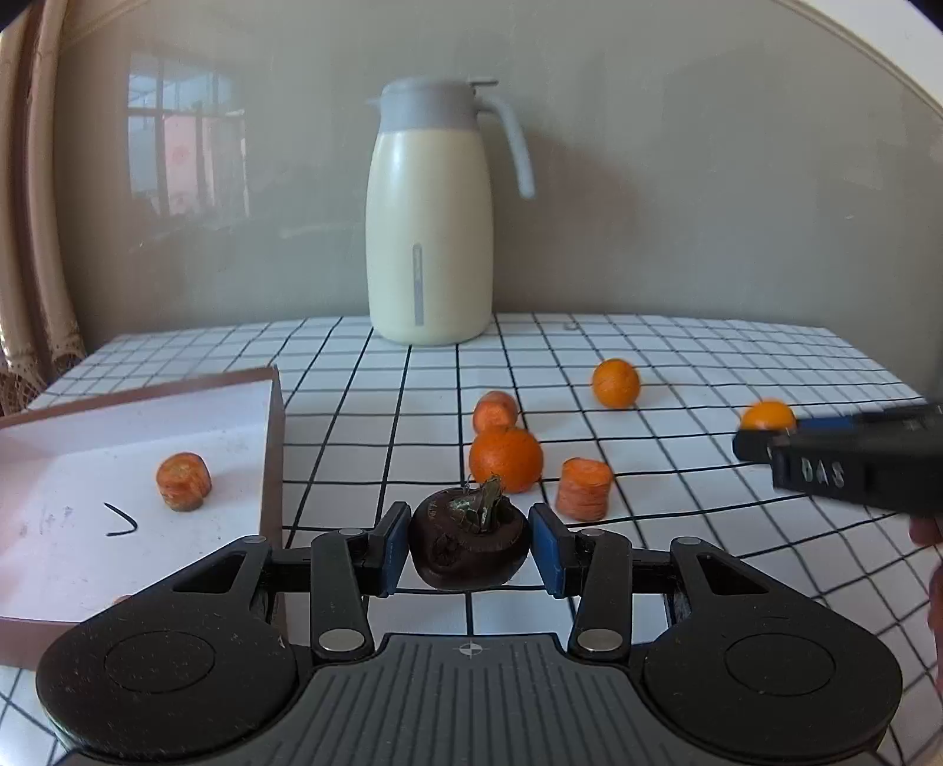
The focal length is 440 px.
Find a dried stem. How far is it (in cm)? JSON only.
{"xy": [484, 509], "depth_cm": 13.1}
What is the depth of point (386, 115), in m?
0.359
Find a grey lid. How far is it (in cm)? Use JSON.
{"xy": [428, 108], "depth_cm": 34.1}
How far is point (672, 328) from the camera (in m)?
0.513
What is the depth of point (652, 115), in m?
0.440
